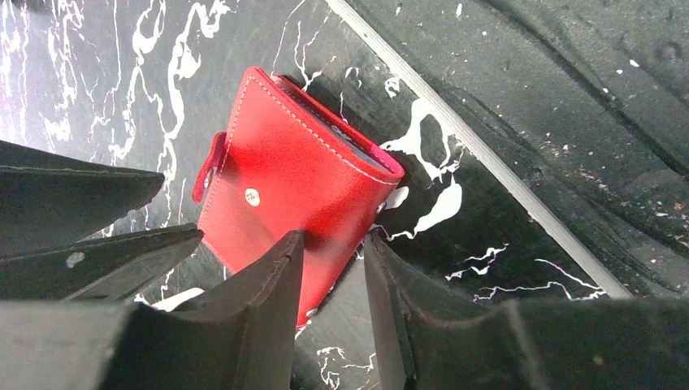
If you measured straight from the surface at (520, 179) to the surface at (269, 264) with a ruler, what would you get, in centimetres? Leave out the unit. 8.7
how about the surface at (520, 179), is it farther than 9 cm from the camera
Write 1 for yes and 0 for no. 1
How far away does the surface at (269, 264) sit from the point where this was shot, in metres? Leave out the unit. 0.103
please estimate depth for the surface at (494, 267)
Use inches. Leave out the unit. 4.8
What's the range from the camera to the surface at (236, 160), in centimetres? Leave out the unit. 15.9
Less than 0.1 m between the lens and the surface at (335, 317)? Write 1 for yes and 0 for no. 0
